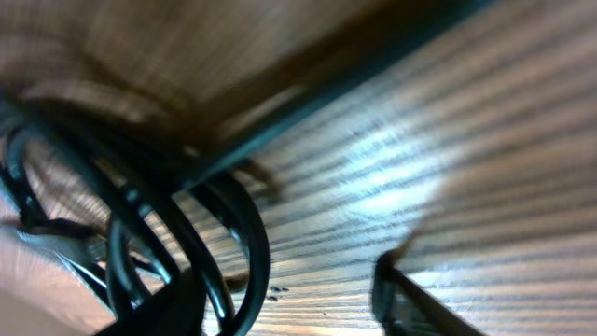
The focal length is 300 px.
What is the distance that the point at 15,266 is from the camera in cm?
32.6

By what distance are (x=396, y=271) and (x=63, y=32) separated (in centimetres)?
10.4

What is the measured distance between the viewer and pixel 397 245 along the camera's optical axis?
84 mm

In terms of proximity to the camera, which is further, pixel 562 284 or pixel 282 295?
pixel 282 295

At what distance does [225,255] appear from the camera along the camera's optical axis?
0.123 meters

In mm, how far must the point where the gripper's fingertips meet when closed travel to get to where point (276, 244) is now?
15

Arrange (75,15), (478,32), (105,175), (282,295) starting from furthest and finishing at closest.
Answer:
(282,295) > (105,175) > (75,15) > (478,32)

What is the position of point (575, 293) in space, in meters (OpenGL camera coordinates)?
(0.069, -0.031, -0.074)

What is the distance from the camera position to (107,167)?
9.1cm

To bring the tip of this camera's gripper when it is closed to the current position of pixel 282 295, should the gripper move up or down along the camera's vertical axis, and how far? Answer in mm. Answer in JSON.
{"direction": "down", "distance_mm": 22}

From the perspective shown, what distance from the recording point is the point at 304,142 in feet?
0.230

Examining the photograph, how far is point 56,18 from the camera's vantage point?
2.72 inches

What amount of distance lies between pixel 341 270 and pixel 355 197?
0.039 meters

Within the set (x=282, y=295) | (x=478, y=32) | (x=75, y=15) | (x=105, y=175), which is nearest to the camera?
(x=478, y=32)

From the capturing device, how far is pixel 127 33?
65 mm

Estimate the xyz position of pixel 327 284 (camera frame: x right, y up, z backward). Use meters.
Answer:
(0.012, -0.044, -0.114)

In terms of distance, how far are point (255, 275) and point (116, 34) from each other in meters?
0.076

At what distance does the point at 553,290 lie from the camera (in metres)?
0.076

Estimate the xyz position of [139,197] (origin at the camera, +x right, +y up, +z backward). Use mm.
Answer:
(-47, -9, -90)

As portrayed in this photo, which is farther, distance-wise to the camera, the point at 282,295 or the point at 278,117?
the point at 282,295

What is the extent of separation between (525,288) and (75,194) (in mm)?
166

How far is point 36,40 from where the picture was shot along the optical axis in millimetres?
76

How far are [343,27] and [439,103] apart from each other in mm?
21

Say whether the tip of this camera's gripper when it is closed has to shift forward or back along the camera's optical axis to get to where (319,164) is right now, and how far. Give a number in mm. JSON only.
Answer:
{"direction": "back", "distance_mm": 22}

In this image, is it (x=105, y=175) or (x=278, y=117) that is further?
(x=105, y=175)

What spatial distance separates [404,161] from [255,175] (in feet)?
0.131

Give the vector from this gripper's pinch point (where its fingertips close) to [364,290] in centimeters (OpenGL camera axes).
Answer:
(2.5, -0.9, -1.3)
